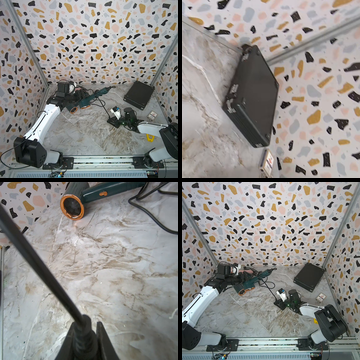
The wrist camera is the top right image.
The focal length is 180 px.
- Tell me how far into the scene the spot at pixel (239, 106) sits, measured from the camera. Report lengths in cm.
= 52.1
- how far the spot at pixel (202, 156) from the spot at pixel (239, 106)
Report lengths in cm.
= 17.2
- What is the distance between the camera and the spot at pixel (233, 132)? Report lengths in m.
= 0.560
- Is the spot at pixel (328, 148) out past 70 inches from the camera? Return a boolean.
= false
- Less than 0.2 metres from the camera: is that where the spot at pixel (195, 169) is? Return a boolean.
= false
